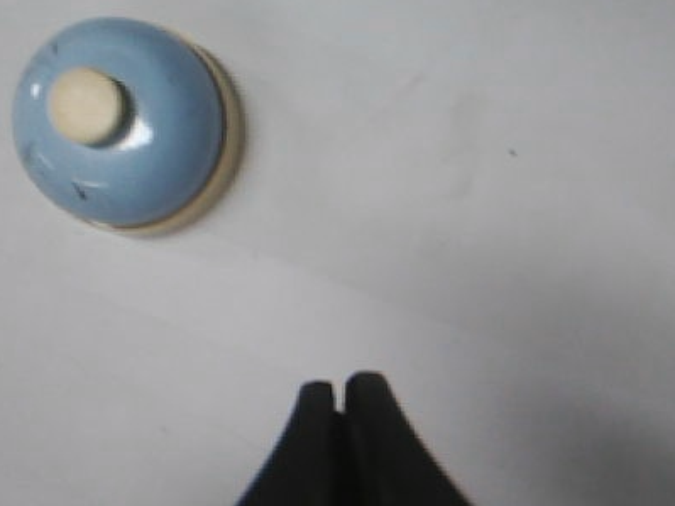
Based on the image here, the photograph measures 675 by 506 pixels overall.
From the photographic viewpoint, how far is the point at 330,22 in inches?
10.14

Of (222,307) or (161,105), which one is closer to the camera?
(161,105)

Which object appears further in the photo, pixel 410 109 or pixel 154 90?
pixel 410 109

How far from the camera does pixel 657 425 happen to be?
0.247m

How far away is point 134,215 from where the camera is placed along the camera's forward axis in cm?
23.6

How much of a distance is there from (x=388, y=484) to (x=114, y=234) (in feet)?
0.633

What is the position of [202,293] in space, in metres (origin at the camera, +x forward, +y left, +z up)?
(0.258, 0.042, -0.012)

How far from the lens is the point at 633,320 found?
0.249 metres

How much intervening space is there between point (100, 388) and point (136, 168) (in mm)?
74

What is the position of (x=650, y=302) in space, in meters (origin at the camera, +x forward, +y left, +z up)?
(0.248, -0.092, -0.014)

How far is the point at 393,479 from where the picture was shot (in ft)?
0.284

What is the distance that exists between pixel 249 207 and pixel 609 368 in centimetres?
11.8

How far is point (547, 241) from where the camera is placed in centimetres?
25.1

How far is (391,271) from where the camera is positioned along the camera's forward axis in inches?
10.00

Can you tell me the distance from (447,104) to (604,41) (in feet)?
0.167

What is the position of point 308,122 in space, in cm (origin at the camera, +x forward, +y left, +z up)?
(25.7, 0.9, 4.1)

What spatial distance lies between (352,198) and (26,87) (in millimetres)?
99

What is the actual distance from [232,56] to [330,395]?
173mm

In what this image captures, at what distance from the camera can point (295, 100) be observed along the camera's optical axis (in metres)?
0.258

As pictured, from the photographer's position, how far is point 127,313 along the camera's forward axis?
260 mm
